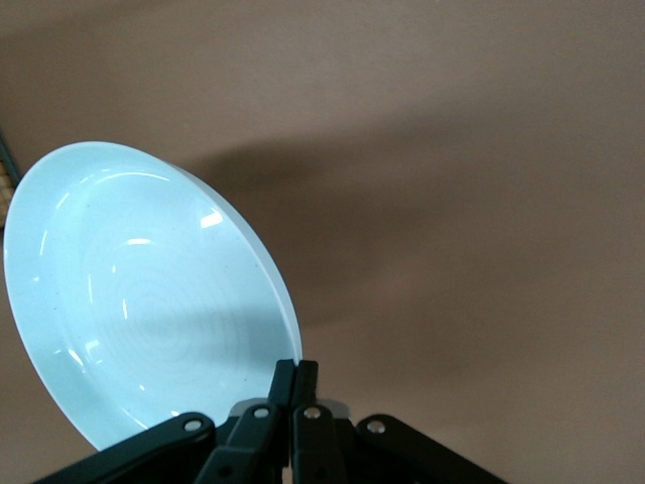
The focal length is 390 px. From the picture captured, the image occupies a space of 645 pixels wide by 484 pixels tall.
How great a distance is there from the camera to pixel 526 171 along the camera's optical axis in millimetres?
358

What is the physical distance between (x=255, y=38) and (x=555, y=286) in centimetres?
37.3

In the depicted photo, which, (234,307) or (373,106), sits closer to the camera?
(234,307)

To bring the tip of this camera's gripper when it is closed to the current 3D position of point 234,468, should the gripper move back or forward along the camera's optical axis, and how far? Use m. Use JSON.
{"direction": "back", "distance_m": 0.075}

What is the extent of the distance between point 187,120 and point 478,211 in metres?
0.288

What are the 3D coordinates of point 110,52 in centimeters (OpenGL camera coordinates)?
(-19.3, 17.2, -34.8)

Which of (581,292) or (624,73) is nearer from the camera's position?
(624,73)

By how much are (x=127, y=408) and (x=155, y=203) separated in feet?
0.404

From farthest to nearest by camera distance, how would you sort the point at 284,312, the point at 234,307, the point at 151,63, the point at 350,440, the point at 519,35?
1. the point at 151,63
2. the point at 519,35
3. the point at 234,307
4. the point at 284,312
5. the point at 350,440

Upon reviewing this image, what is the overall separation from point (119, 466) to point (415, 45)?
348 millimetres

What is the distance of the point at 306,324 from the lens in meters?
0.426

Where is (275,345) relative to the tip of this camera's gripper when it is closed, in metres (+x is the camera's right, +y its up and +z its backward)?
(-0.012, 0.013, -0.014)

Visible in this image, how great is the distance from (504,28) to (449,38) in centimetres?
4.4

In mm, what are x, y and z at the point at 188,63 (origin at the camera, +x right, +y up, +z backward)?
(-122, 161, -346)

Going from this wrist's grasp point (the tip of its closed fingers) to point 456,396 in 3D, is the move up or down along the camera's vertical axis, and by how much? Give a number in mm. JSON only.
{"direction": "down", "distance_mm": 116}

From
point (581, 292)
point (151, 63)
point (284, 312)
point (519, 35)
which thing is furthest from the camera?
point (581, 292)

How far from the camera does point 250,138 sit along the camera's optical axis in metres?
0.365

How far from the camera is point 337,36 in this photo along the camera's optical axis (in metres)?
0.331

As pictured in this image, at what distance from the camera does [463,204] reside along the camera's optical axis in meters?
0.372

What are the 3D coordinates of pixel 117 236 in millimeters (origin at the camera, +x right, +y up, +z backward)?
(-104, 4, -194)

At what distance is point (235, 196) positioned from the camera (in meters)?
0.384

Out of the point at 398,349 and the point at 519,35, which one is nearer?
the point at 519,35

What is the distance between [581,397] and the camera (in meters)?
0.436

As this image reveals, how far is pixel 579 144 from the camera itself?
13.66 inches

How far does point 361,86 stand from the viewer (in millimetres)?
343

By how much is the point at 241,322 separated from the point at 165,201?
0.066m

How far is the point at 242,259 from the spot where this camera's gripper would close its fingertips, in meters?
0.059
